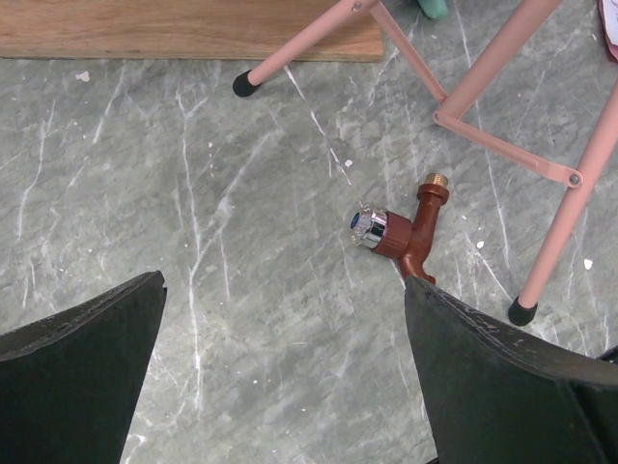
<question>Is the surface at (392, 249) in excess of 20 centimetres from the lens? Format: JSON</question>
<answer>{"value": true}</answer>
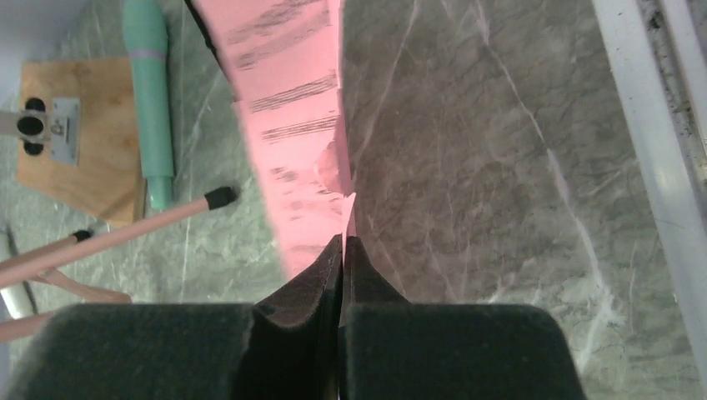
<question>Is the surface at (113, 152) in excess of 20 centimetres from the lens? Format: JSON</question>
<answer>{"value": true}</answer>
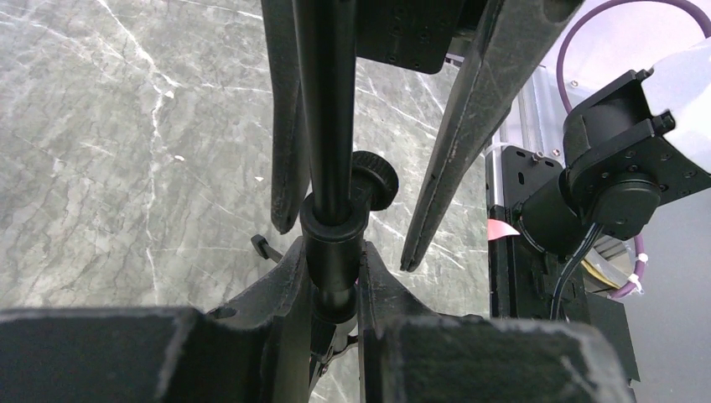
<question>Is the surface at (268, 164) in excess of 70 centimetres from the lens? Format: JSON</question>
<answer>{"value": false}</answer>
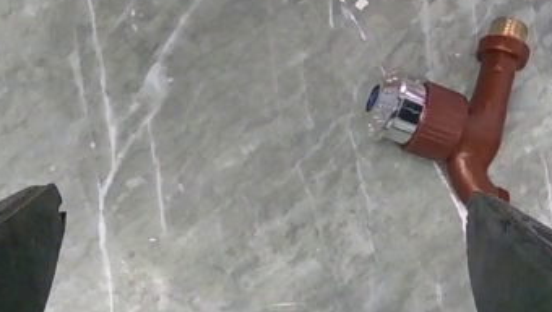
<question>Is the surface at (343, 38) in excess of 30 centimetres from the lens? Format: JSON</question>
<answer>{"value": true}</answer>
